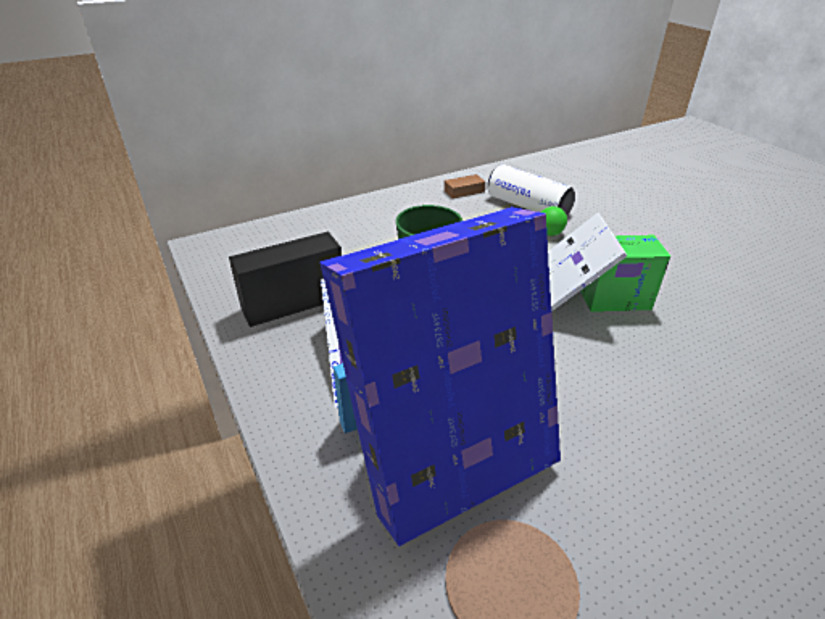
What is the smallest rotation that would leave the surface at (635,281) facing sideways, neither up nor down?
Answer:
0 degrees
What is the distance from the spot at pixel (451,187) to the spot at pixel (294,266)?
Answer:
36.8 cm
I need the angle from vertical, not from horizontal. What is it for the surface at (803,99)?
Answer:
0 degrees
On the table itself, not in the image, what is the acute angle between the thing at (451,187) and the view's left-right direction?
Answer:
24 degrees
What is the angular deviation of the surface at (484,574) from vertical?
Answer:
90 degrees
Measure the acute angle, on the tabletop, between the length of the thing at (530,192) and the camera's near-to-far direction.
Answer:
49 degrees
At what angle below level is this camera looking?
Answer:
38 degrees
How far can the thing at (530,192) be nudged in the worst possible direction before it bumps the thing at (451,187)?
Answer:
1.5 cm
